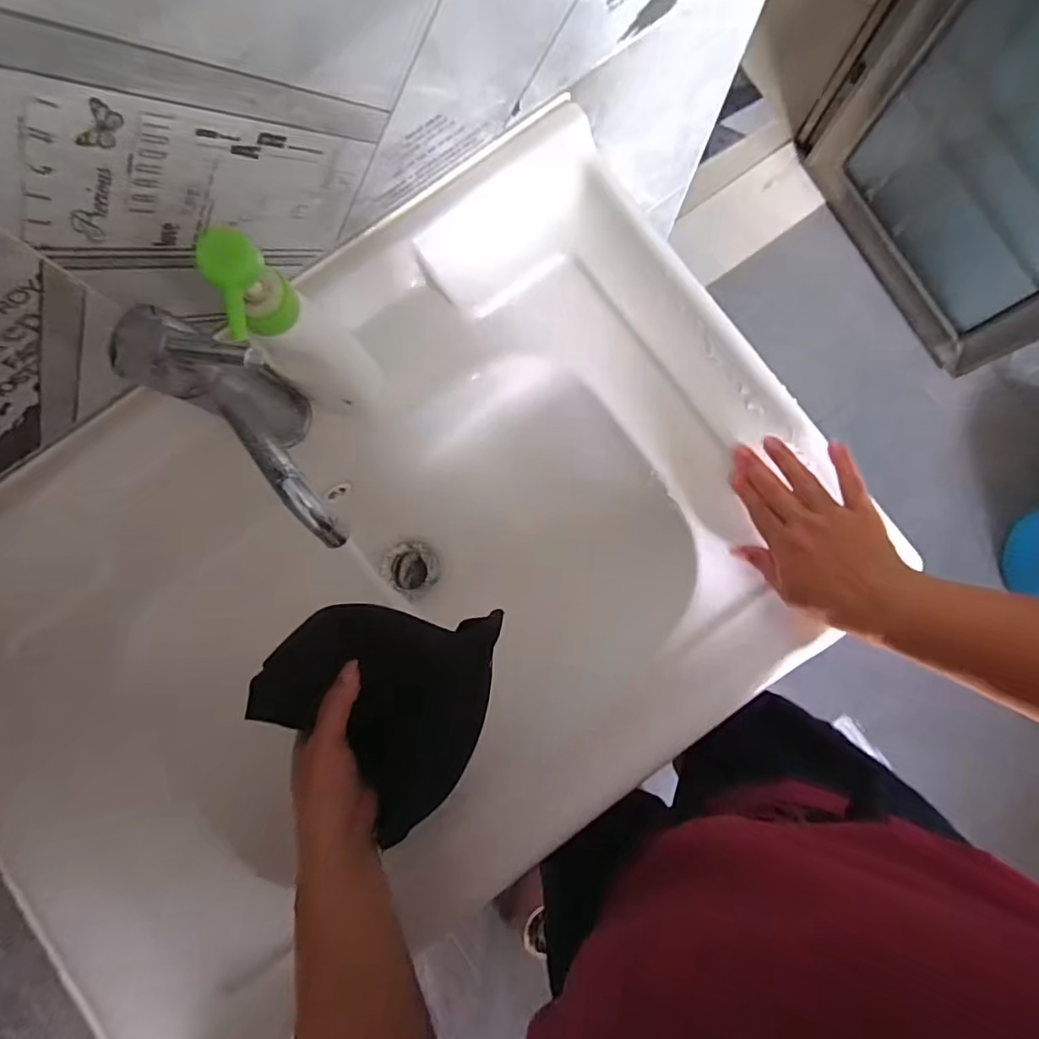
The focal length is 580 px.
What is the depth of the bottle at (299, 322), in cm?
39.4
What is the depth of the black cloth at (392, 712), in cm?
42.4
